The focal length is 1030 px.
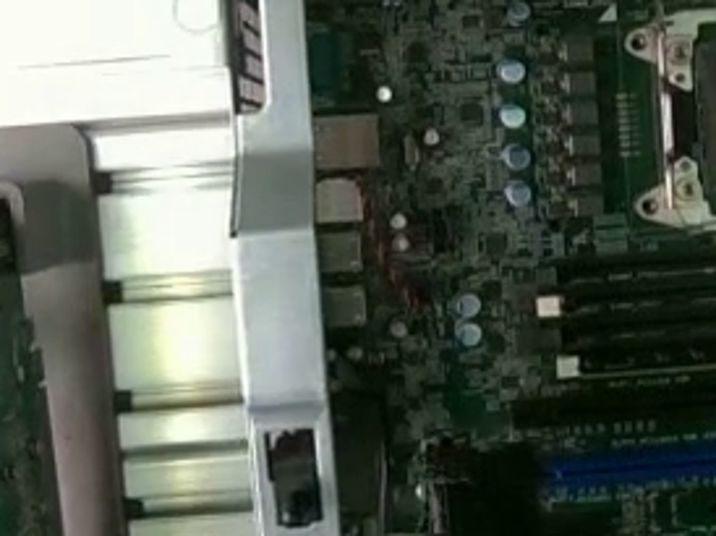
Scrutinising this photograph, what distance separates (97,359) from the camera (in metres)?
0.38

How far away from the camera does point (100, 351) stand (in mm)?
378

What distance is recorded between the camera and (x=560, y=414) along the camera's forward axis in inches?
13.87

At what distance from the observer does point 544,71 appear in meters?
0.34

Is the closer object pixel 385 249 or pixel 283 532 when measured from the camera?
pixel 283 532

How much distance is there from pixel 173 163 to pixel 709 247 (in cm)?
19.0

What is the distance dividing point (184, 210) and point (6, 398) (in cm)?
8.9

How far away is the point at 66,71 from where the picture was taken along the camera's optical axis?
1.217 feet

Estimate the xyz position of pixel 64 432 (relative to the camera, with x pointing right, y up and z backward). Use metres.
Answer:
(-0.105, -0.058, -0.382)

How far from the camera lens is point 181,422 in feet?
1.26

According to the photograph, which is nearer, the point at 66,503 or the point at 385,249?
the point at 385,249

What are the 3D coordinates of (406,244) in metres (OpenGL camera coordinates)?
(0.016, 0.008, -0.342)

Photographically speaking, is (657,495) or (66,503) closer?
(657,495)

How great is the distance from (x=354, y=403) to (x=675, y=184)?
5.14 inches

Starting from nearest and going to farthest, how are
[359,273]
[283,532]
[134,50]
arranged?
[283,532] → [359,273] → [134,50]

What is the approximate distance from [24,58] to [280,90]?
189 mm

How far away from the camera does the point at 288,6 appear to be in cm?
21.4

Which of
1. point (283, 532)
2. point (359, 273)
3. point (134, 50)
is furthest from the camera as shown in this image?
point (134, 50)

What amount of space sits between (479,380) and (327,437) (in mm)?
156

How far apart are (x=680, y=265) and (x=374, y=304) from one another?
10.5cm

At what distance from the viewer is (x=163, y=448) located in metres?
0.39

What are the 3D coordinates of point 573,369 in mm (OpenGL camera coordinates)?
(70, -33, -335)

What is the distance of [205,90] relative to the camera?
367 millimetres
